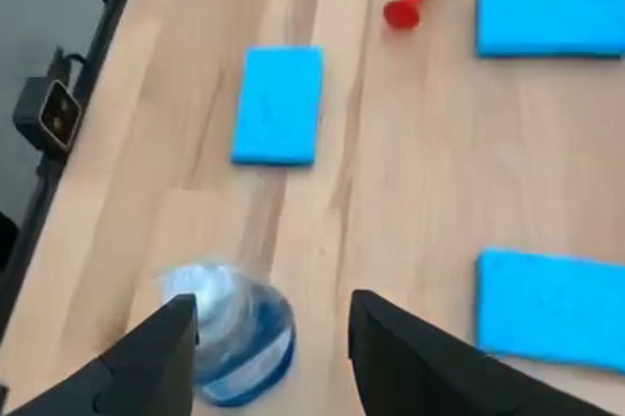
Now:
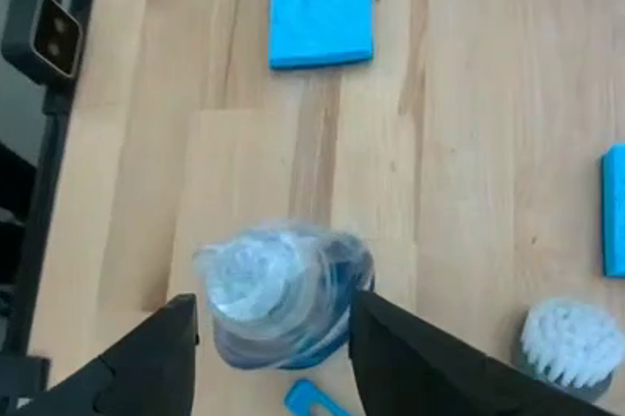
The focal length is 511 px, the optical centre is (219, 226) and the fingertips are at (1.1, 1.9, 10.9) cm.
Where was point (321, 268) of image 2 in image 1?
[245, 300]
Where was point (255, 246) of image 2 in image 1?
[199, 270]
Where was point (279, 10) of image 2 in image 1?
[244, 117]
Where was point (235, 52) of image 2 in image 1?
[205, 146]
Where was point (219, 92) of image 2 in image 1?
[188, 176]
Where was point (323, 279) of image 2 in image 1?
[246, 311]
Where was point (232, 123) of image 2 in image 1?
[195, 202]
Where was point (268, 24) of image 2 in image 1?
[234, 127]
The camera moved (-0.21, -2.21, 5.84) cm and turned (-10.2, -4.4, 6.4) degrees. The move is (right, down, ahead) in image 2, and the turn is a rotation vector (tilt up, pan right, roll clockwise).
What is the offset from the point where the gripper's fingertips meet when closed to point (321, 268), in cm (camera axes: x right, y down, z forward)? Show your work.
Match in image 1: (245, 300)
Lens distortion: small
Without the rotation = (245, 300) rotated by (10.2, 4.4, -6.4) degrees = (287, 203)
Shift in y = 203 - 268 = -65 px
Pixels from centre = 203 - 226 = -23 px
Depth = (focal length × move down - pixels from centre × move ahead) / shift = (511 × (-2.21) - (-23) × 5.84) / (-65) = (-1129.31 - (-134.32)) / (-65) = -994.99 / (-65) = 15.3 cm
Right of the camera = (x - centre x) × depth / focal length = (321 - 219) × 15.3 / 511 = 3.1 cm
Down from the camera = (y - centre y) × depth / focal length = (268 - 226) × 15.3 / 511 = 1.3 cm
From the fingertips = (right, down, depth) - fingertips = (3.1, 1.3, 15.3) - (1.1, 1.9, 10.9) = (2.0, -0.6, 4.4) cm
If I closed now, would that point be between the fingertips? no
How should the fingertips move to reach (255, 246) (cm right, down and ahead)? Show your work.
Match in image 1: (199, 270)
Lens distortion: small
Without the rotation = (199, 270) rotated by (10.2, 4.4, -6.4) degrees = (238, 179)
Shift in y = 179 - 246 = -67 px
Pixels from centre = 179 - 226 = -47 px
Depth = (focal length × move down - pixels from centre × move ahead) / shift = (511 × (-2.21) - (-47) × 5.84) / (-67) = (-1129.31 - (-274.48)) / (-67) = -854.83 / (-67) = 12.8 cm
Right of the camera = (x - centre x) × depth / focal length = (255 - 219) × 12.8 / 511 = 0.9 cm
Down from the camera = (y - centre y) × depth / focal length = (246 - 226) × 12.8 / 511 = 0.5 cm
From the fingertips = (right, down, depth) - fingertips = (0.9, 0.5, 12.8) - (1.1, 1.9, 10.9) = (-0.2, -1.4, 1.9) cm
If I closed now, would that point be between the fingertips? no
